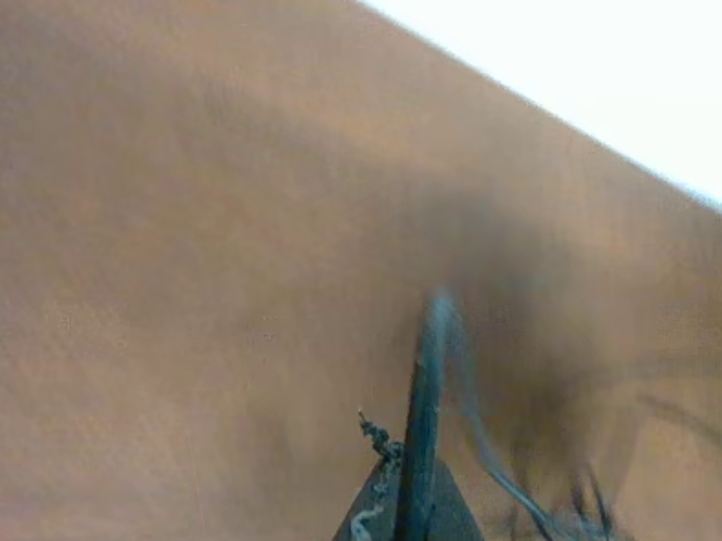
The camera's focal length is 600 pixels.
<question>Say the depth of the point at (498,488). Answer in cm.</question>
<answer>38.3 centimetres</answer>
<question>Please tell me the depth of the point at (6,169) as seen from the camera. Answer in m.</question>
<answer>0.289 metres</answer>
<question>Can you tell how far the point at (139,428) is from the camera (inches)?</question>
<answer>11.2 inches</answer>
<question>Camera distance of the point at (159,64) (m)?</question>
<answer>0.345 metres</answer>
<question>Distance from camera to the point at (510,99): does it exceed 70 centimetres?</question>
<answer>no</answer>
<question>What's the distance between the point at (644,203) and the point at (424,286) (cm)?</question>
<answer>32.3 centimetres</answer>
